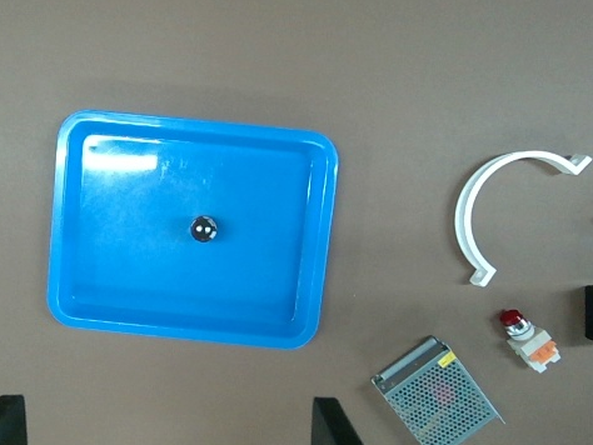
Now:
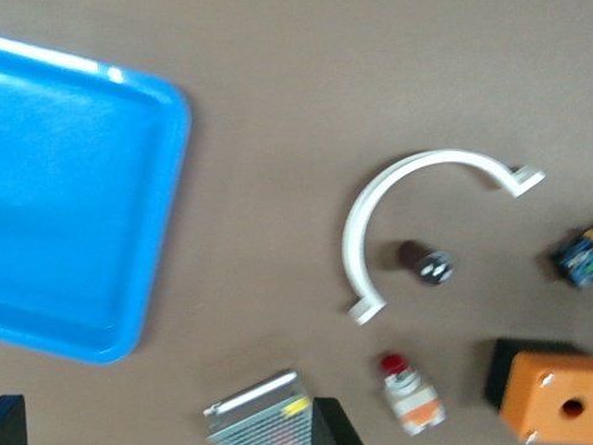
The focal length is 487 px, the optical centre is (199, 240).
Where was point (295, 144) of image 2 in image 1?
[409, 164]
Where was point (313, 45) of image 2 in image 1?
[411, 96]
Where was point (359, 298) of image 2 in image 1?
[474, 270]
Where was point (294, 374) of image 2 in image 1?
[435, 339]
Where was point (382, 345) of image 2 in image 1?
[498, 305]
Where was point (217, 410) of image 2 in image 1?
[381, 378]
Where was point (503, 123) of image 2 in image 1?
[552, 127]
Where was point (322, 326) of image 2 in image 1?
[450, 297]
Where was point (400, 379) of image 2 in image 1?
[519, 328]
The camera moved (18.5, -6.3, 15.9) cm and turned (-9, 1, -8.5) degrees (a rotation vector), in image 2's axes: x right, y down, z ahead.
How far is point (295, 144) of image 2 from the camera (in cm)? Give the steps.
In image 1: (409, 164)
Lens distortion: small
Without the rotation = (409, 164) rotated by (9, -1, 8.5) degrees = (421, 117)
Parallax in x = 421 - 295 = 126 px
Pixels from centre = 421 - 199 = 222 px
Depth = (focal length * move right - pixels from centre * move ahead) / parallax = (487 * 18.5 - 222 * 15.9) / 126 = (9009.5 - 3529.8) / 126 = 5479.7 / 126 = 43.5 cm
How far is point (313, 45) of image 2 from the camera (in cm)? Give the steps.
In image 1: (411, 96)
Lens distortion: small
Without the rotation = (411, 96) rotated by (9, -1, 8.5) degrees = (438, 45)
Parallax in x = 438 - 313 = 125 px
Pixels from centre = 438 - 199 = 239 px
Depth = (focal length * move right - pixels from centre * move ahead) / parallax = (487 * 18.5 - 239 * 15.9) / 125 = (9009.5 - 3800.1) / 125 = 5209.4 / 125 = 41.7 cm
